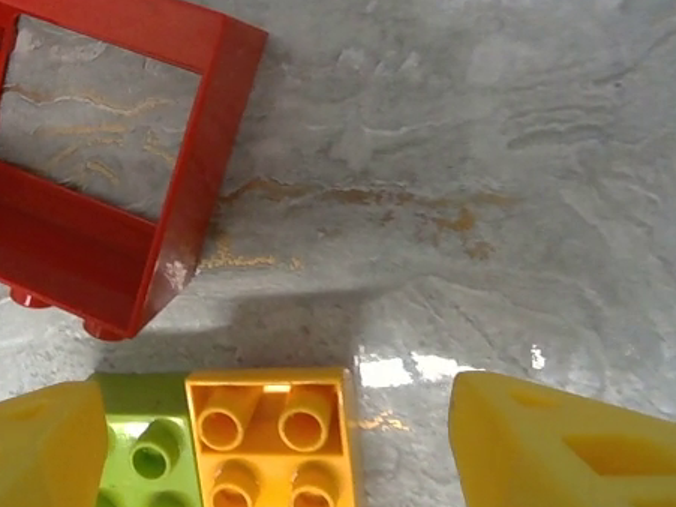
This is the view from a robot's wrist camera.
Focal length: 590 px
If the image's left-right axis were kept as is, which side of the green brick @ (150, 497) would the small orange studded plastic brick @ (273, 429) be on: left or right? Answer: right
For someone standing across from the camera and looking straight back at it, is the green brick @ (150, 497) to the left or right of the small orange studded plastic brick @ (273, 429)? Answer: right
